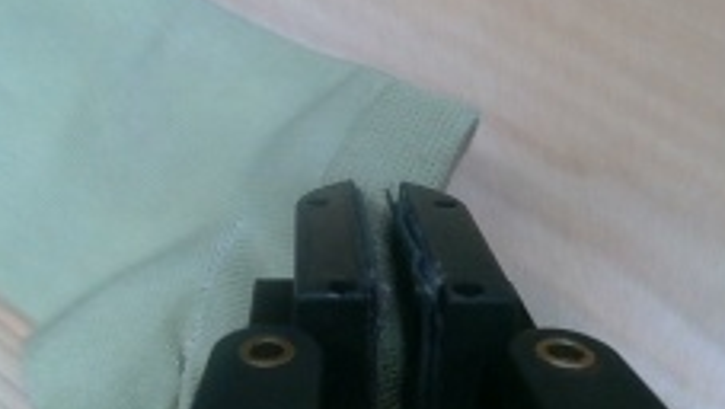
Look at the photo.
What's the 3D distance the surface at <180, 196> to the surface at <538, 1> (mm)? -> Roughly 102 mm.
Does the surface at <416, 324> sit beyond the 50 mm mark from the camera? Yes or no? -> yes
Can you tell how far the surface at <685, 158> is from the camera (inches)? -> That's 6.4 in.
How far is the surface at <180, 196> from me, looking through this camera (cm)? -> I'd estimate 13.9 cm.
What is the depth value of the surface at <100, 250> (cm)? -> It's 13.7 cm away.
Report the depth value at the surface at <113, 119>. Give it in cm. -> About 14.8 cm from the camera.
